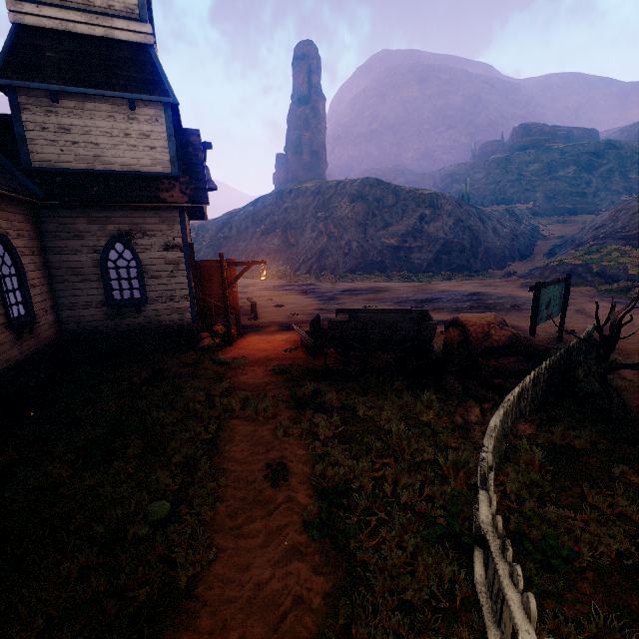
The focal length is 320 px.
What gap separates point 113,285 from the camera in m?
13.7

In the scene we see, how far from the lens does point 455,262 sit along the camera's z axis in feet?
112

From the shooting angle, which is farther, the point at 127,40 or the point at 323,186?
the point at 323,186

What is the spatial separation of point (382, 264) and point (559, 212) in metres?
36.6

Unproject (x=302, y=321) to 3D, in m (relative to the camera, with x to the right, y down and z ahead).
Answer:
(-0.84, 0.12, 15.34)

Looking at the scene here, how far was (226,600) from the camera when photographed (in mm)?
3277

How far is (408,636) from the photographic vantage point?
2.91 meters

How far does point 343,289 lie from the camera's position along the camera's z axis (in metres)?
26.5

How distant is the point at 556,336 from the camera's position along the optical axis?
11695 mm

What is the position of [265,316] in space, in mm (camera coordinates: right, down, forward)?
(-2882, -185, 16922)

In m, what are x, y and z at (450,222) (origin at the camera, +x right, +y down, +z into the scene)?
(15.06, -11.17, 36.66)

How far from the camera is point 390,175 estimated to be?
77500 mm

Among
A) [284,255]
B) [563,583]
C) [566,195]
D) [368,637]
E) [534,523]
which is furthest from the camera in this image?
[566,195]

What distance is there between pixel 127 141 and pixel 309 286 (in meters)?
19.7

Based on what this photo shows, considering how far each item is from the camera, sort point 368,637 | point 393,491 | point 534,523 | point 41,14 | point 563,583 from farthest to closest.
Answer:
point 41,14, point 393,491, point 534,523, point 563,583, point 368,637

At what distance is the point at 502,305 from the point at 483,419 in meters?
14.4

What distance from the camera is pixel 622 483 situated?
469cm

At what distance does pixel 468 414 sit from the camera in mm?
6055

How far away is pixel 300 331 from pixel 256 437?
5718 mm

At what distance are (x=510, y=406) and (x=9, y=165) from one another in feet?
44.9

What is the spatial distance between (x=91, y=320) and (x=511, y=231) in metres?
44.6

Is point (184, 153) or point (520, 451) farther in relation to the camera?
point (184, 153)

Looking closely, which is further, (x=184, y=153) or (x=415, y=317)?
(x=184, y=153)
